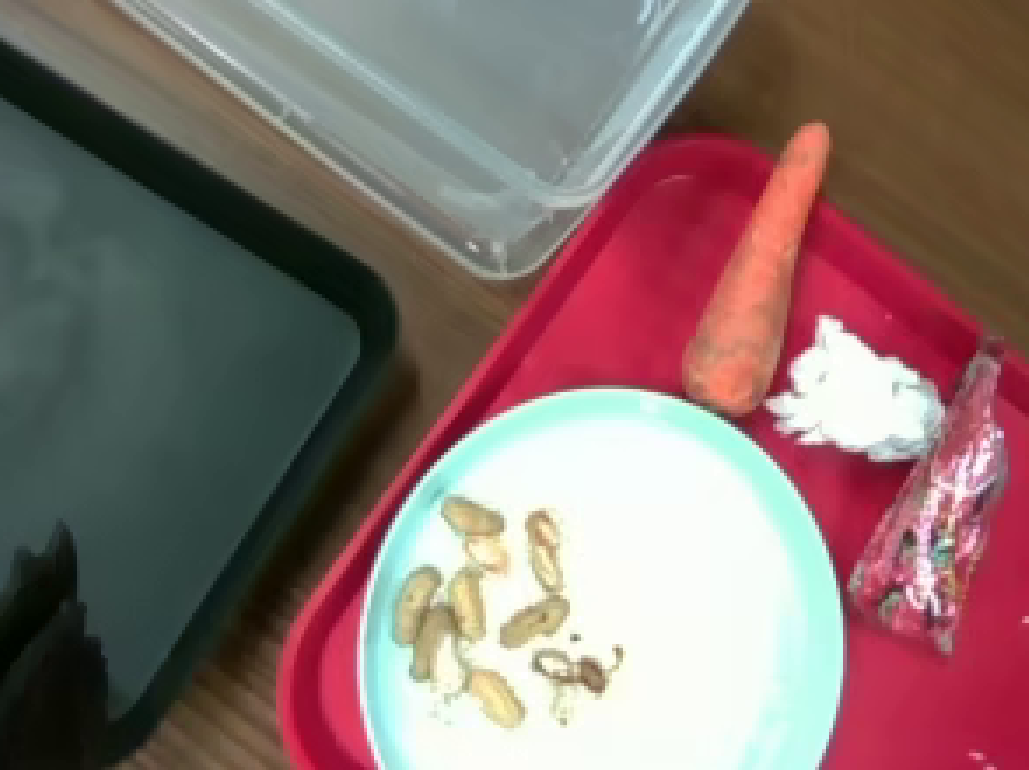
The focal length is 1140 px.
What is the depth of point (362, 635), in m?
0.399
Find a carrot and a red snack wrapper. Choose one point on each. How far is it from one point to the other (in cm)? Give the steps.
Carrot: pixel (729, 365), depth ≈ 45.0 cm
Red snack wrapper: pixel (925, 547), depth ≈ 48.1 cm
Difference across the image ≈ 11.8 cm
Depth difference = 48.1 - 45.0 = 3.1 cm
Distance = √(difference across the image² + depth difference²) = √(11.8² + 3.1²) = 12.2 cm
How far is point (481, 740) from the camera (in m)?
0.407
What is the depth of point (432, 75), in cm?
47.6
